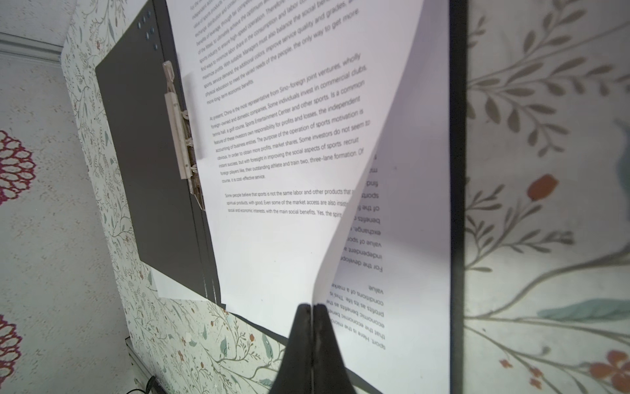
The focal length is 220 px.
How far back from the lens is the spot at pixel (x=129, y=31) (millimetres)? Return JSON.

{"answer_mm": 260}

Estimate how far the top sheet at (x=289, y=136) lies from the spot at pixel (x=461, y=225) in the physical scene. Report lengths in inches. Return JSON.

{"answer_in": 4.2}

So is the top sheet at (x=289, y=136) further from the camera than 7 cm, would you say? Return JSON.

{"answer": true}

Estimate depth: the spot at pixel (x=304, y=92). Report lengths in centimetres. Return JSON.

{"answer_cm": 13.3}

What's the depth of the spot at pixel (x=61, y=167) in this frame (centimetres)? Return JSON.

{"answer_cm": 55.3}

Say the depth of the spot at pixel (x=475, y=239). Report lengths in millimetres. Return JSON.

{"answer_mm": 98}

